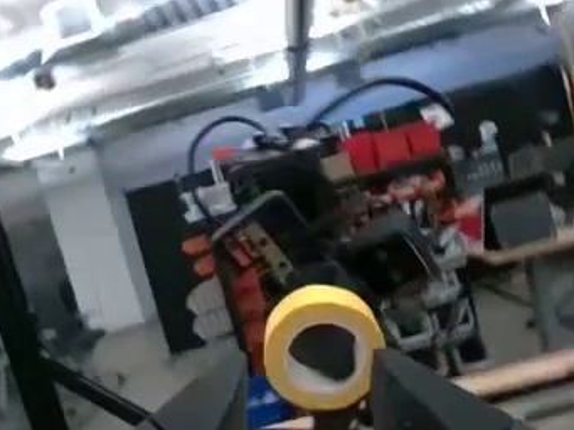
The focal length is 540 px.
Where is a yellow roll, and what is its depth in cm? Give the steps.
Location: (317, 306)
Opposite edges: (324, 285), (324, 410)
Apparent span = 410 − 285 = 125 px
Actual span ≈ 6.7 cm
Distance from the camera = focal length × actual span / apparent span = 540 × 6.7 / 125 = 28.9 cm
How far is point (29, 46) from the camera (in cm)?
390.6
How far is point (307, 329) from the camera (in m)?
0.294
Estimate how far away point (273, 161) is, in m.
0.395
